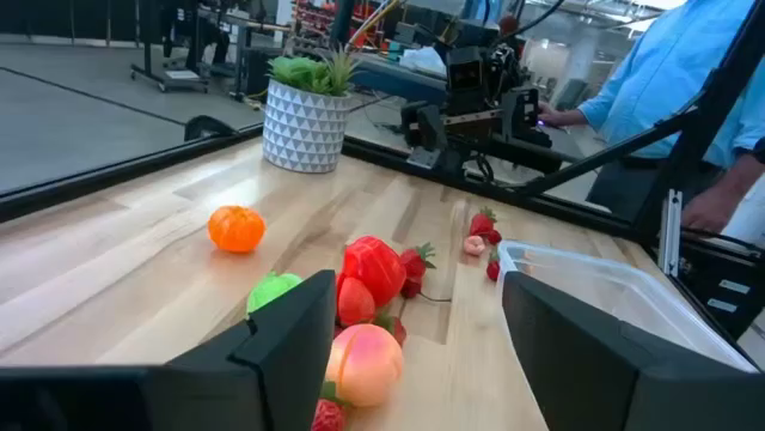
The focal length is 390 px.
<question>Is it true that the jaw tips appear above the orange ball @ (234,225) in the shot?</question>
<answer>no</answer>
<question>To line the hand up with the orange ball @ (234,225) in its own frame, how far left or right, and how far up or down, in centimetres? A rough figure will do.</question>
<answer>16 centimetres left and 8 centimetres down</answer>
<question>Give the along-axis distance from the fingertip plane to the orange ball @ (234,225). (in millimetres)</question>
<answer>~248 millimetres</answer>
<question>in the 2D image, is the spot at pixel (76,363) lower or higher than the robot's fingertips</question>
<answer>lower</answer>
